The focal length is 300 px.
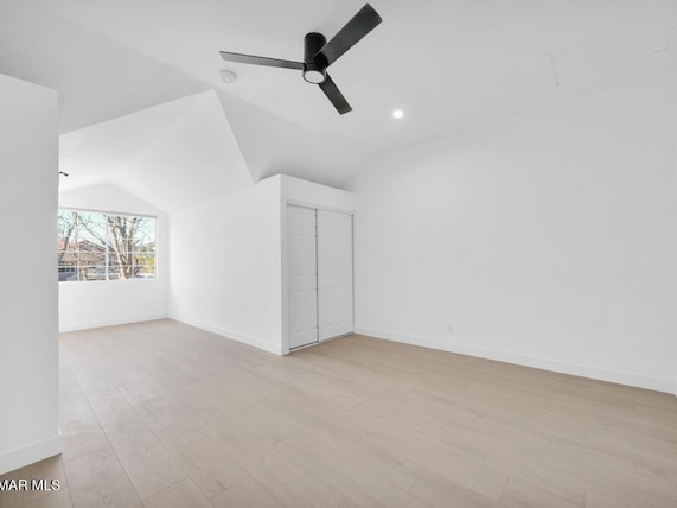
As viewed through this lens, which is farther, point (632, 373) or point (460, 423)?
point (632, 373)

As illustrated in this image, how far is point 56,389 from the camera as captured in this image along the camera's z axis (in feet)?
6.61

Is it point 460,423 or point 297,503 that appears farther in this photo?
point 460,423

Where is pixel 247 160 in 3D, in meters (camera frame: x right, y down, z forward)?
(-1.18, -1.22, 3.94)

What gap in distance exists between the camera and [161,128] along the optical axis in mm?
3711

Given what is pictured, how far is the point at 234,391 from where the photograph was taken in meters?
2.88

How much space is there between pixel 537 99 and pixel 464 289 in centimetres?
224

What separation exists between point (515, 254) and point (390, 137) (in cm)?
218

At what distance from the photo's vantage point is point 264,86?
2.90 metres

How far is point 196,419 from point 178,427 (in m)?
0.13

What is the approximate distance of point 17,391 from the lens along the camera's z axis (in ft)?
6.20

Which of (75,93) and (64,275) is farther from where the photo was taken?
(64,275)

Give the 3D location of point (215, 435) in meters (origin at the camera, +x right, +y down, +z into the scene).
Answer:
(-0.87, 1.28, 2.15)

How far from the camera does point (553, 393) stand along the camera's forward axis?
102 inches

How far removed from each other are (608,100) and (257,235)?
14.1ft

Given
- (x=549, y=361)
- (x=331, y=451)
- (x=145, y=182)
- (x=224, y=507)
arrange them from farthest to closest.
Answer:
(x=145, y=182)
(x=549, y=361)
(x=331, y=451)
(x=224, y=507)

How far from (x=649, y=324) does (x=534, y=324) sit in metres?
0.92

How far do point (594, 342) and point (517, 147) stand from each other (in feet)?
7.28

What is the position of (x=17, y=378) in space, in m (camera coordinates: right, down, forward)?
(-1.93, 0.75, 1.89)

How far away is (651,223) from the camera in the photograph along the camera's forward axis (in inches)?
102

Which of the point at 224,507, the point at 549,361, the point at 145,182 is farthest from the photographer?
the point at 145,182

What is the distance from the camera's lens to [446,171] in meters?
3.91

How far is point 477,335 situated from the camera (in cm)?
361
